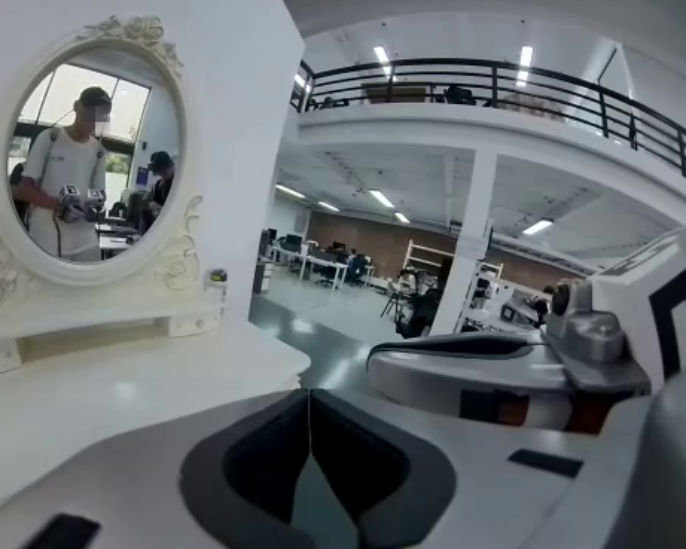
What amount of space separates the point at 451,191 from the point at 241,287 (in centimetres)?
413.9

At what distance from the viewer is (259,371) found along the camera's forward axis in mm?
516

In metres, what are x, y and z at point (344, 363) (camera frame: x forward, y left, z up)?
(2.250, -0.030, -0.930)

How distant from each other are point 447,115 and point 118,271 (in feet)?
9.230

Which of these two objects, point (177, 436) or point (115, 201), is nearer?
point (177, 436)

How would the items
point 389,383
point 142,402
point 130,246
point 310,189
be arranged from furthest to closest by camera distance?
point 310,189 → point 130,246 → point 142,402 → point 389,383

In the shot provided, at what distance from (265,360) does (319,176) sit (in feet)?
14.996

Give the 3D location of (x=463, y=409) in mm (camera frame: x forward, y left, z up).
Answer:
(91, -58, -62)

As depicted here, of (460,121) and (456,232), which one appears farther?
(456,232)

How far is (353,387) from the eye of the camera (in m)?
1.865

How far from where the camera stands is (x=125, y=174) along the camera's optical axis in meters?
0.395

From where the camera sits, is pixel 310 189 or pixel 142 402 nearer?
pixel 142 402

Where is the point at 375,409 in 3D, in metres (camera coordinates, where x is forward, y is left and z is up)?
(0.084, -0.015, -0.055)

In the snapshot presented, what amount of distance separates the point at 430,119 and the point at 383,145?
2.134ft

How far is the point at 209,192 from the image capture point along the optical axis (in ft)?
2.029

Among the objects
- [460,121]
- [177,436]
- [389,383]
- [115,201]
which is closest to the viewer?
[177,436]

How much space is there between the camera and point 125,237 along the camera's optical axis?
0.433 meters

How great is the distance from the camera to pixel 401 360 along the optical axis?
111 mm

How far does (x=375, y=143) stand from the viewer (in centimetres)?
255.4

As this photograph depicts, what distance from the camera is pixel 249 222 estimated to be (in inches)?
32.30

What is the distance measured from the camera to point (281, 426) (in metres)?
0.078

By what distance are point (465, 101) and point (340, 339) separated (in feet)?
10.935

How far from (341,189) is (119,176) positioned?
4.541 metres
